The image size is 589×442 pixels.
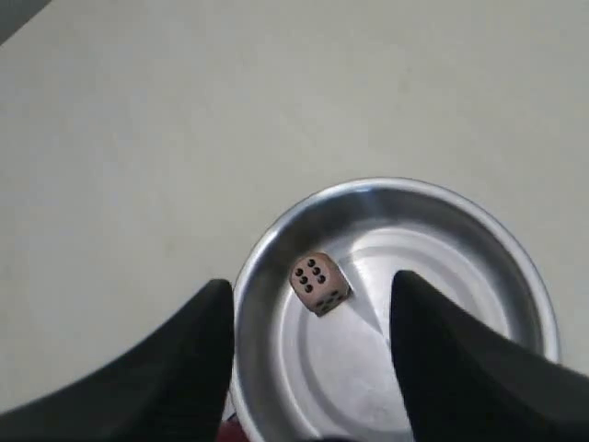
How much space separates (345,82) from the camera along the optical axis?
0.374 metres

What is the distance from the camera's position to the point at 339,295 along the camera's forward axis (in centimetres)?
28.7

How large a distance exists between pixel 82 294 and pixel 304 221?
20.7cm

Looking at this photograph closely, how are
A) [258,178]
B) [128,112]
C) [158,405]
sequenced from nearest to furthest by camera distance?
[158,405] < [258,178] < [128,112]

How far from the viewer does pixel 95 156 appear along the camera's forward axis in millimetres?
436

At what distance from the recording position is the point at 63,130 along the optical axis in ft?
1.530

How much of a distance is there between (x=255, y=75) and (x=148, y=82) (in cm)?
11.7

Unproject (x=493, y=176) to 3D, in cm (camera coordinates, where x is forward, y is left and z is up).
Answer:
(30.5, -13.4, 1.8)

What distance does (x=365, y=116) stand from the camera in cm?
35.5

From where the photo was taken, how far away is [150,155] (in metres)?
0.413

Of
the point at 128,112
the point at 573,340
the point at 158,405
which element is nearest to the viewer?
the point at 158,405

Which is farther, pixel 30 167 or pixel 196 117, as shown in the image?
pixel 30 167

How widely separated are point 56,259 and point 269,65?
10.00 inches

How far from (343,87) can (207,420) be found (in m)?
0.319

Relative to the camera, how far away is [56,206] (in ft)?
1.402

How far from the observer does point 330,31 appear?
15.78 inches

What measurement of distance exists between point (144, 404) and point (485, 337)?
58 millimetres

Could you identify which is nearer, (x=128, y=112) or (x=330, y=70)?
(x=330, y=70)

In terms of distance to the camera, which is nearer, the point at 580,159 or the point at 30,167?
the point at 580,159

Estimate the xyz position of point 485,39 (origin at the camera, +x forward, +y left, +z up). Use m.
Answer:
(0.349, -0.146, 0.125)

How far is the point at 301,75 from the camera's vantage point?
0.392 metres

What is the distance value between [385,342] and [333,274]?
54 mm

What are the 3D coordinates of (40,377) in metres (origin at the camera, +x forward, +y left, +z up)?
(0.360, 0.199, -0.137)
